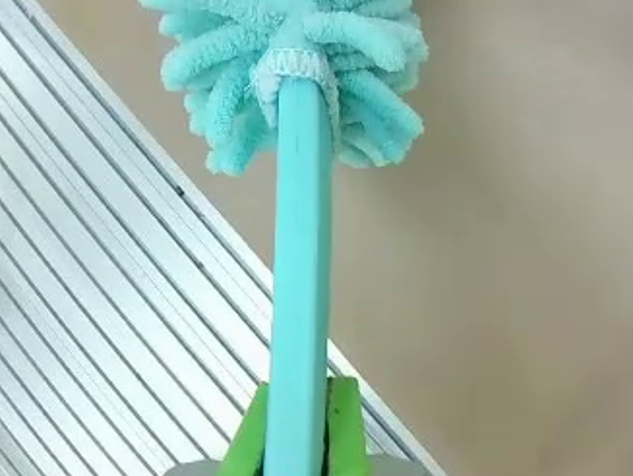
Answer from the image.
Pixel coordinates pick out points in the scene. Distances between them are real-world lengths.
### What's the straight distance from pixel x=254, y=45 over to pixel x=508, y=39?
23 centimeters.

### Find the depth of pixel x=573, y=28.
33 centimeters.

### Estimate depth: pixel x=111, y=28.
42 centimeters.

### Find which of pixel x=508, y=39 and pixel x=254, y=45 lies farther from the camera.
Pixel x=508, y=39.

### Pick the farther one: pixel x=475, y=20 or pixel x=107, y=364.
Pixel x=107, y=364.

